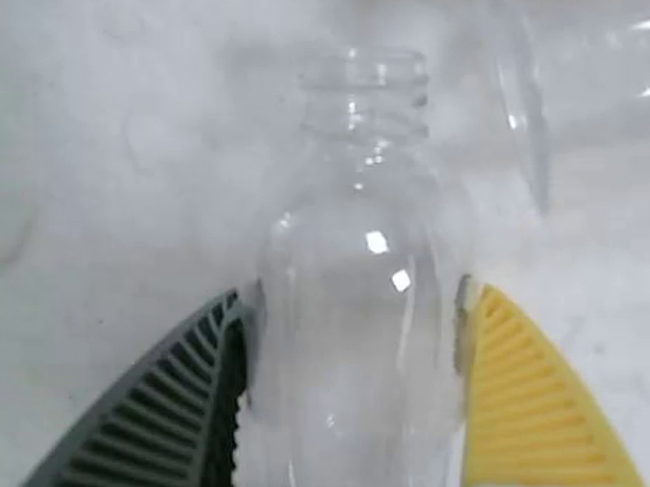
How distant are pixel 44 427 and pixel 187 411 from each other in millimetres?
72

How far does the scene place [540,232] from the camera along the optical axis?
0.130 metres

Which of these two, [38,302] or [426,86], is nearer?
[426,86]

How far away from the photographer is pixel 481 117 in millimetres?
125

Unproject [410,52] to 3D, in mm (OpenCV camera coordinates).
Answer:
(17, -37, 123)

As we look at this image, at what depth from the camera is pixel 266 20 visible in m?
0.125

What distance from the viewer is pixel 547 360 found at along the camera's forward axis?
4.61 inches

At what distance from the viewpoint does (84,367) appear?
15.5 cm

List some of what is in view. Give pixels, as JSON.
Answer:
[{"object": "uncapped clear bottle", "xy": [359, 355]}]

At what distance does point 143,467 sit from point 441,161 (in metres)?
0.079

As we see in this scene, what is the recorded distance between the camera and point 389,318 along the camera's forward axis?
0.447 feet

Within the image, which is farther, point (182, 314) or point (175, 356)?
point (182, 314)

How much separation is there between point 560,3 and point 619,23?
0.038ft

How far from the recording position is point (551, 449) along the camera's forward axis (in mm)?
99

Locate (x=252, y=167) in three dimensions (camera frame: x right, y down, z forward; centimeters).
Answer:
(-1.5, -1.6, 13.5)

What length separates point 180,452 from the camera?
101 mm

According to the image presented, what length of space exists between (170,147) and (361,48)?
4.5 centimetres
